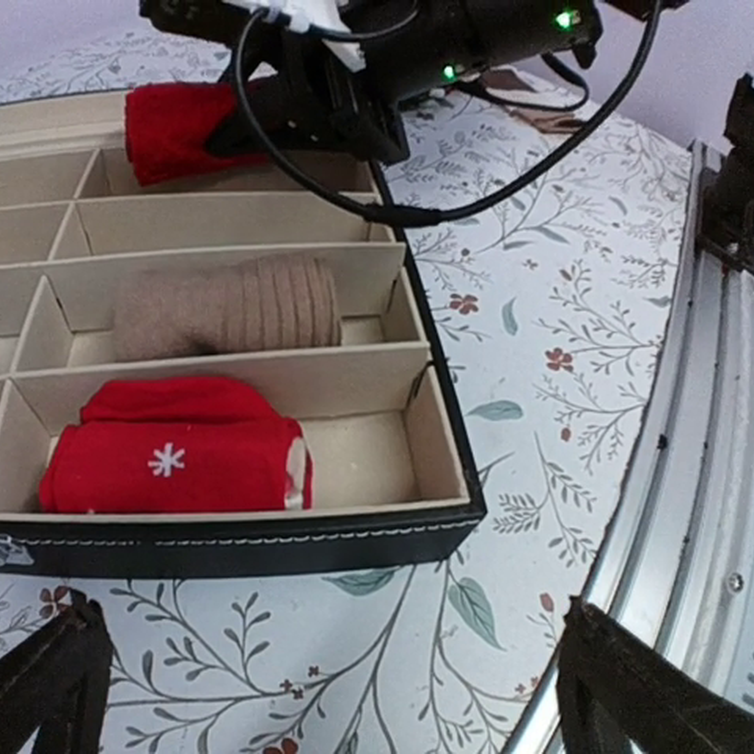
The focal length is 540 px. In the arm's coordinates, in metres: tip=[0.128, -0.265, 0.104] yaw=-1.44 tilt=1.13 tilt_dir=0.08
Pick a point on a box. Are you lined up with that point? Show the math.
Box: at (226, 542)
Going straight down, the gripper lands at: (300, 684)
Gap right in the image ≈ -0.025 m
Gap up in the image ≈ 0.038 m
Image right, in the arm's axes = (cos(yaw), sin(yaw)) = (cos(-1.44), sin(-1.44)) = (0.130, -0.991)
Image up, in the arm's axes = (-sin(yaw), cos(yaw)) = (0.991, 0.130)
Move = gap right × image right + gap up × image up = -0.025 × (0.130, -0.991) + 0.038 × (0.991, 0.130) = (0.034, 0.030) m
New position = tip + move = (0.128, -0.265) + (0.034, 0.030) = (0.162, -0.235) m
Length of the move = √(0.034² + 0.030²) = 0.045 m
Lined up (within 0.02 m)? 0.045 ≥ 0.02, so no
